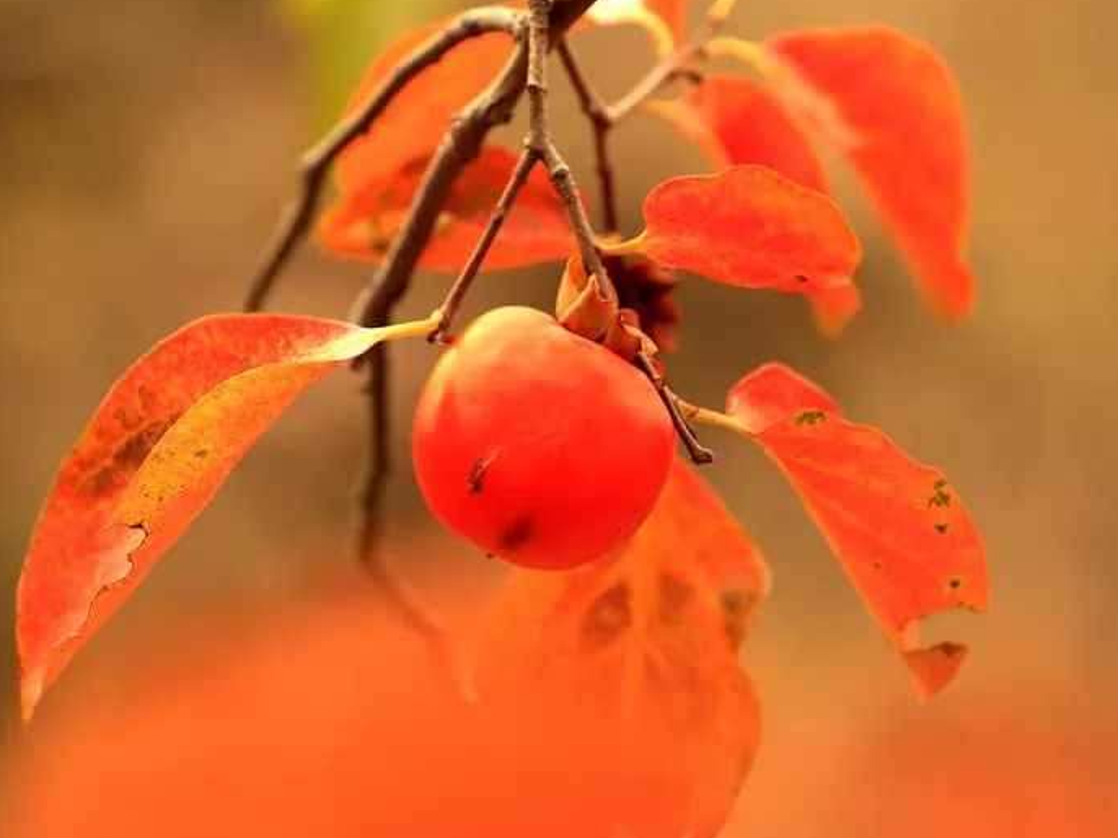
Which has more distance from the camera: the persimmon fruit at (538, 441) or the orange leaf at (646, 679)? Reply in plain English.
That would be the orange leaf.
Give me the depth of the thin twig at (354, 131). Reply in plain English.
Approximately 42.1 centimetres.
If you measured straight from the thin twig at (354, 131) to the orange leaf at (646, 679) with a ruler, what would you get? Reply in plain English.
About 12.5 centimetres apart.
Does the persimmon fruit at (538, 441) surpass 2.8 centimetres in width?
yep
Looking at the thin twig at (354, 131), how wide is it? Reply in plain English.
About 0.4 centimetres across.
